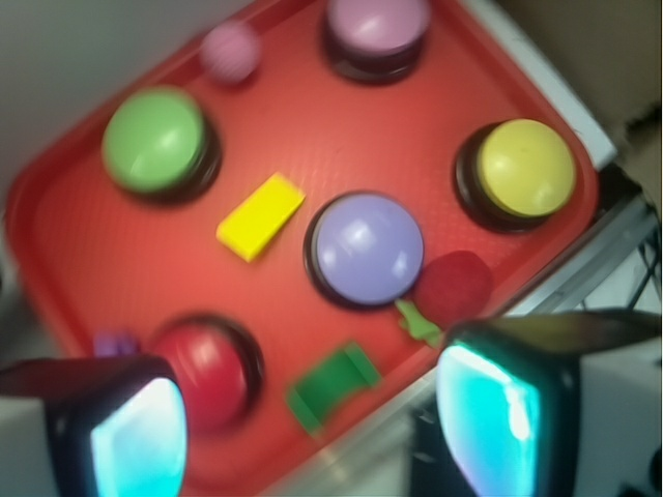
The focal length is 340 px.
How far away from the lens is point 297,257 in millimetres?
261

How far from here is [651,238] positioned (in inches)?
10.38

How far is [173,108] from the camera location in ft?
0.81

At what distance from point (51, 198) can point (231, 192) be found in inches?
6.11

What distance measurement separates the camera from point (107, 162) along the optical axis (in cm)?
27.4

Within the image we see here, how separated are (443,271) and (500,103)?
159 millimetres

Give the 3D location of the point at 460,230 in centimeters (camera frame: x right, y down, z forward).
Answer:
(11.3, -1.8, 26.4)

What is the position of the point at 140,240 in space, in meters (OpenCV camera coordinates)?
(-0.138, -0.010, 0.266)

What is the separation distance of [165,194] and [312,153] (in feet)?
0.38

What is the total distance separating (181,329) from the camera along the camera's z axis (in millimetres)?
235

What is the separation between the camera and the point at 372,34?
0.25m

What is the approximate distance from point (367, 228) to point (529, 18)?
0.866 feet

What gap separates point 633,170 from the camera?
0.920 ft

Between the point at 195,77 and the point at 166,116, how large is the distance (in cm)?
5.6

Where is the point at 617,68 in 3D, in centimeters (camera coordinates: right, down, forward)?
(26.2, -16.0, 26.0)

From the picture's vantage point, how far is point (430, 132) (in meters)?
0.27

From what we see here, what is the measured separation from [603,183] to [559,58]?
0.12m

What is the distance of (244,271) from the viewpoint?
0.857ft
